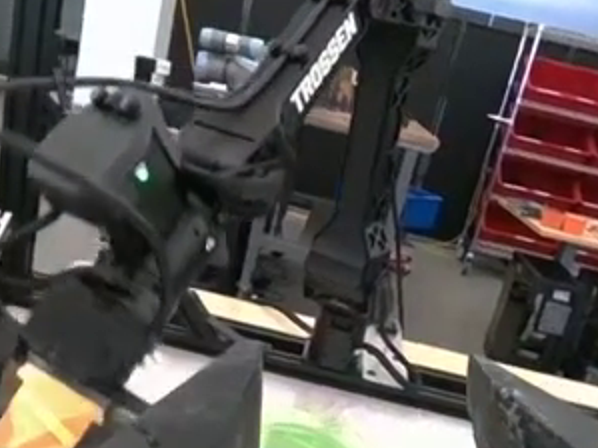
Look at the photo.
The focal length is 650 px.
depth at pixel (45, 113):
25 in
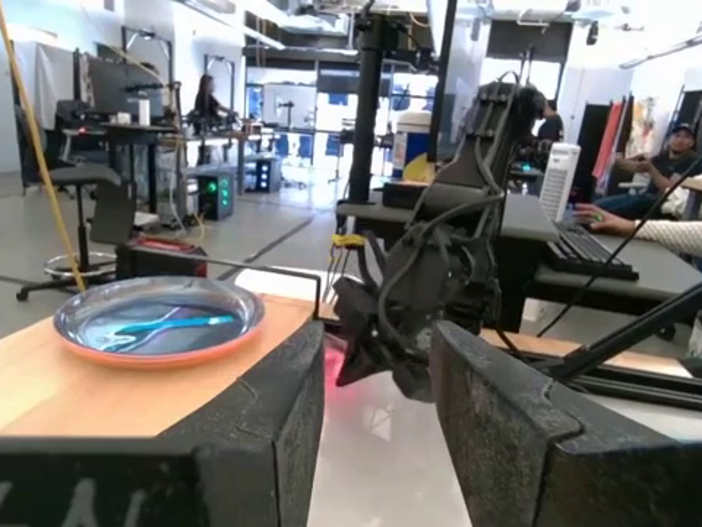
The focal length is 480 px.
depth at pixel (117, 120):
141 in
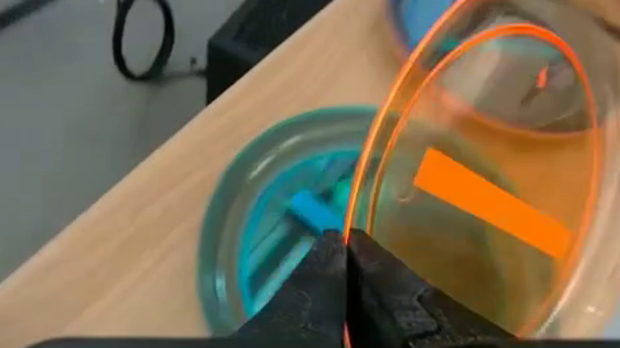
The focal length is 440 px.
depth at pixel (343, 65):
10 in
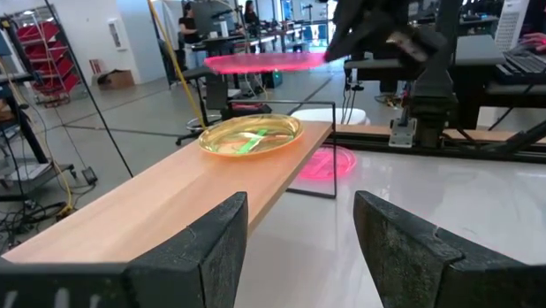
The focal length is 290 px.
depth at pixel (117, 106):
191 in
